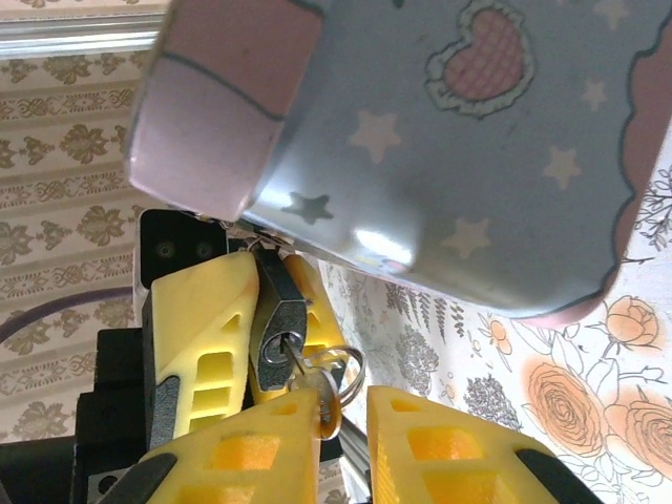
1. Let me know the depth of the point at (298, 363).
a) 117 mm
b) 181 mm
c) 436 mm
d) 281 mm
a
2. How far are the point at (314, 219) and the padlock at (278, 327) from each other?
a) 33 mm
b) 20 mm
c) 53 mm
c
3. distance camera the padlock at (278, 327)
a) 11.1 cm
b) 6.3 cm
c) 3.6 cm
a
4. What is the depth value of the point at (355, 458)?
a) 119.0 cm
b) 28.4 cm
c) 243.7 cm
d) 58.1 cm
d
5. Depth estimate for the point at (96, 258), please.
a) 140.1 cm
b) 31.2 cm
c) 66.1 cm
c
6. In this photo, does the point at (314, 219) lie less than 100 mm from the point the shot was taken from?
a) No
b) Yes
b
